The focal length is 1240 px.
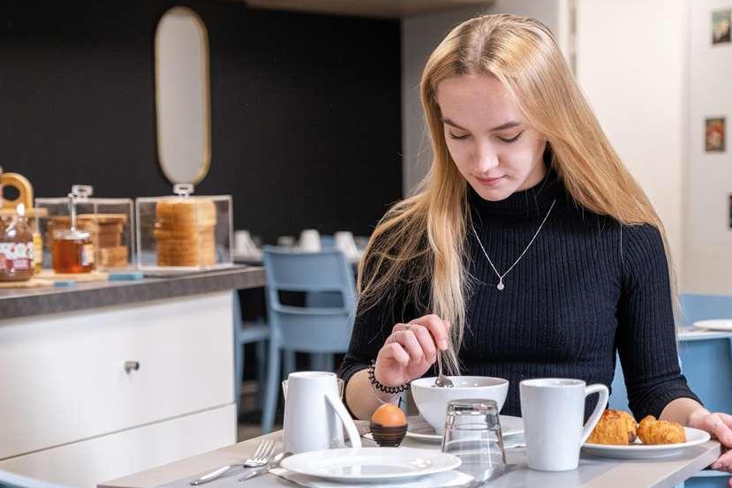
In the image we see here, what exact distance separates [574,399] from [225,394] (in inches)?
80.0

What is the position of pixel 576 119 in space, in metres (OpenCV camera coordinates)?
(0.31, -0.19, 1.85)

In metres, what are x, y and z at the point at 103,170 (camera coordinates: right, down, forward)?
(-1.29, -0.36, 6.10)

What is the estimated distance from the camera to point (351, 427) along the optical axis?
4.77 feet

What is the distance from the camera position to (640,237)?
6.27 feet

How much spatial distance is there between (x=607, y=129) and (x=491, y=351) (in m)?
4.90

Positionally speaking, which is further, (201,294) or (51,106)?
(51,106)

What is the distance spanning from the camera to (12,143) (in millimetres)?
5732

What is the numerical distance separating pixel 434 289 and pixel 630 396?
0.34 m

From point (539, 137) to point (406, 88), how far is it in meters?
5.93

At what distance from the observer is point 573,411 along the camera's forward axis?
4.56 ft

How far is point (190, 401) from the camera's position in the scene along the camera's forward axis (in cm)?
317

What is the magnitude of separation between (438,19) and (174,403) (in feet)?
15.8

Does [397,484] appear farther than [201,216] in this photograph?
No

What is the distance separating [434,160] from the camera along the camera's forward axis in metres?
1.98

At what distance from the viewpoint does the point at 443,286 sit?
6.22 ft

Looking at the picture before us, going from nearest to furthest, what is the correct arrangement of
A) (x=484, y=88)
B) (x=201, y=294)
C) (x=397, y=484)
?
(x=397, y=484), (x=484, y=88), (x=201, y=294)

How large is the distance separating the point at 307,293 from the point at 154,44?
1507 mm

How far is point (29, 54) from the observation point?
5800mm

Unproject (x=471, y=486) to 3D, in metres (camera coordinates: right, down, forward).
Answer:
(0.11, 0.26, 1.30)

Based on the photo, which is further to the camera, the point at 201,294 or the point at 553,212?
the point at 201,294

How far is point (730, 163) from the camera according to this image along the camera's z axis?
5.51m

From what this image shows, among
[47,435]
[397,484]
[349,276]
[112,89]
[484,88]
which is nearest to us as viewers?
[397,484]
